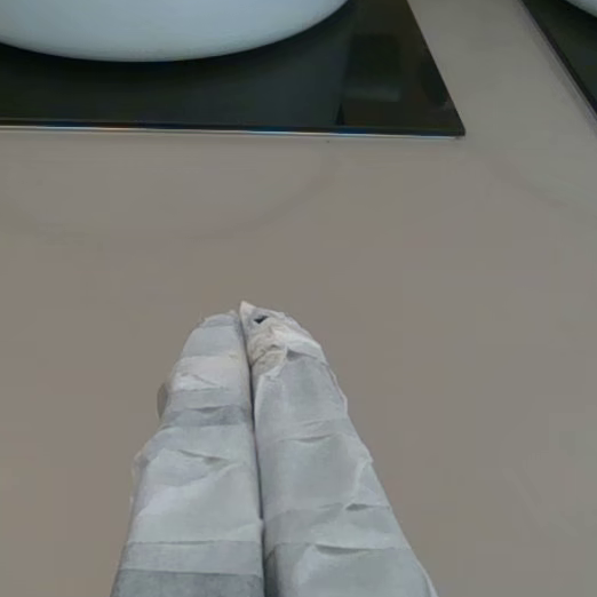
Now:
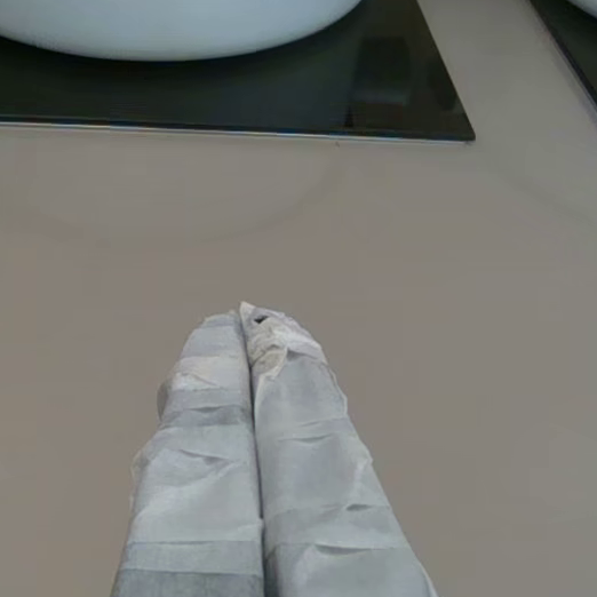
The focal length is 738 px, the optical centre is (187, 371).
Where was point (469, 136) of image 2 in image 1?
[459, 131]
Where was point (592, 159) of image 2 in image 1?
[583, 152]
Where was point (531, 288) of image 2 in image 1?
[524, 282]
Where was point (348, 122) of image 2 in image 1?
[339, 120]
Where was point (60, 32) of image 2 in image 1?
[49, 35]
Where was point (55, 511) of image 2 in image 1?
[51, 513]
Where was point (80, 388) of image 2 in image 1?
[74, 389]
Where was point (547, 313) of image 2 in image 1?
[540, 307]
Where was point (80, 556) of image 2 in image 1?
[76, 557]
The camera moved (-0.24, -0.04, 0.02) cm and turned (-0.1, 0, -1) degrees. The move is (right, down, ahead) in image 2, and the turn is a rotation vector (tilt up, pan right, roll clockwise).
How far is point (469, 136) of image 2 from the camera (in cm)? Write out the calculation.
In image 1: (459, 131)
Lens distortion: small
Corrected for the turn = (459, 131) rotated by (0.1, 0, 1) degrees = (463, 134)
Shift in x = 463 - 469 = -6 px, too small to triangulate
Depth by eye ≈ 38.8 cm
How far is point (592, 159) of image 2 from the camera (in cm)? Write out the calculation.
In image 1: (583, 152)
Lens distortion: small
Corrected for the turn = (583, 152) rotated by (0.1, 0, 1) degrees = (587, 158)
Shift in x = 587 - 592 = -5 px, too small to triangulate
Depth by eye ≈ 38.3 cm
